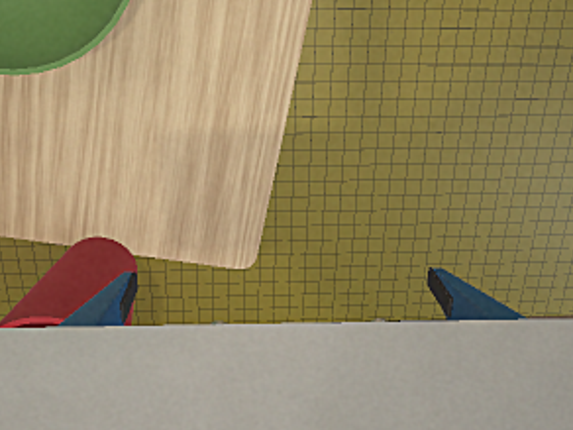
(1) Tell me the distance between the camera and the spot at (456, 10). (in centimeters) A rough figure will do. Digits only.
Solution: 28
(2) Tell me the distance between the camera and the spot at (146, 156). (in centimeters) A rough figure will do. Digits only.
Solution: 29
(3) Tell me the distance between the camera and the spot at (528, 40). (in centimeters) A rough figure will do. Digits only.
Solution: 29
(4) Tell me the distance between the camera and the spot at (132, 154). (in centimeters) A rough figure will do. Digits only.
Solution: 29
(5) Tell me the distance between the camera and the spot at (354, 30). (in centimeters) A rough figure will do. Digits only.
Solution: 28
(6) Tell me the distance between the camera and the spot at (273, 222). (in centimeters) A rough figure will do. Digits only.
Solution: 32
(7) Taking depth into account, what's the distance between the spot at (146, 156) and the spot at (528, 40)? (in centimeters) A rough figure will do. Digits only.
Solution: 24
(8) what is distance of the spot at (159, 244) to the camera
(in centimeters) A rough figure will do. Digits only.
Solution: 32
